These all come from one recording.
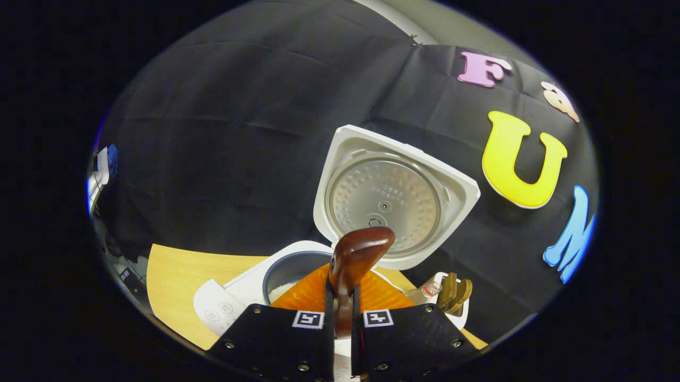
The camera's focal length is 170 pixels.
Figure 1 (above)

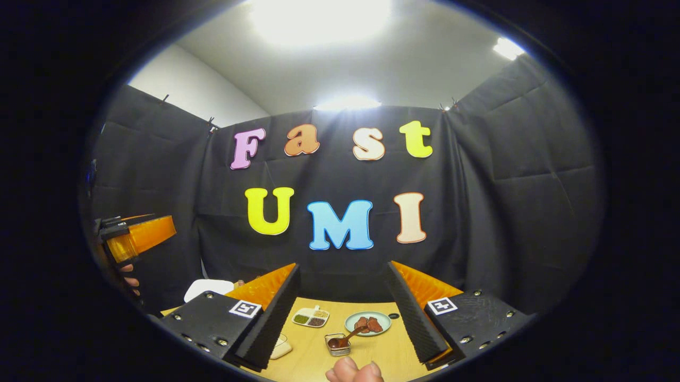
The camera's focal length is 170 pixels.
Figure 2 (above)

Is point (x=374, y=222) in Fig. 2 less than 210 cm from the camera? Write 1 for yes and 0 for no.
1
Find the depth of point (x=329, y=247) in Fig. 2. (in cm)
86.9
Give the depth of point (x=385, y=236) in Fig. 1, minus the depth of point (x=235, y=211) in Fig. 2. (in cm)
-84.2
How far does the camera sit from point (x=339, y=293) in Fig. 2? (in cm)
81.8
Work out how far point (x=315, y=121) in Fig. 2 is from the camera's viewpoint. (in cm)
99.8
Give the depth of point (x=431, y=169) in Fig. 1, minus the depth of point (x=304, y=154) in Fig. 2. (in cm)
-74.1
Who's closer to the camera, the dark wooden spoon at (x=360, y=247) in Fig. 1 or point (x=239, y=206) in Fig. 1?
dark wooden spoon at (x=360, y=247) in Fig. 1
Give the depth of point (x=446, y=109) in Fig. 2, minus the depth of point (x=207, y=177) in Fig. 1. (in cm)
19.3
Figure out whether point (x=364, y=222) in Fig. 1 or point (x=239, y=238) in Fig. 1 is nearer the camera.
point (x=364, y=222) in Fig. 1
